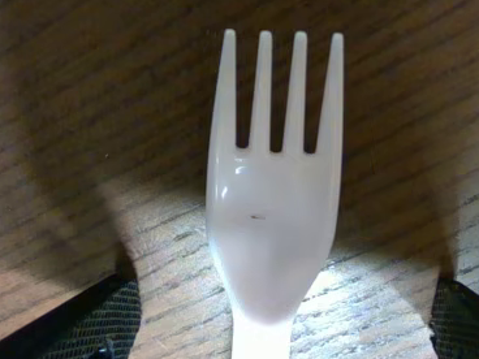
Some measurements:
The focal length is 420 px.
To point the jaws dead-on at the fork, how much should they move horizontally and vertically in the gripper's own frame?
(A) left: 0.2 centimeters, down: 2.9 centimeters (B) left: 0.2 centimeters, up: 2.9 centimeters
(B)
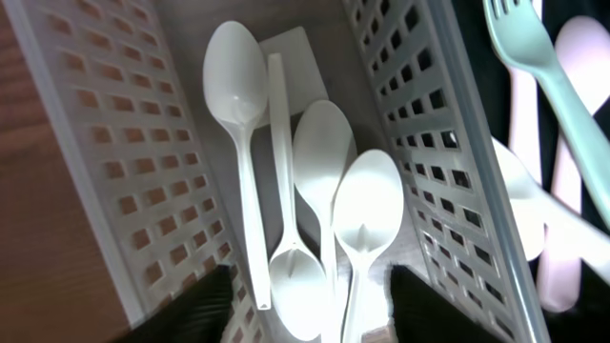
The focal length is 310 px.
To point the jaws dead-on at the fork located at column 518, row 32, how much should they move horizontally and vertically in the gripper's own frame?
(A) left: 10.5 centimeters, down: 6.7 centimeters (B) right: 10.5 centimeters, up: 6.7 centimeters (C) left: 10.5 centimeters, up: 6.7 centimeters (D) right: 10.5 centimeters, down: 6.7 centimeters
(B)
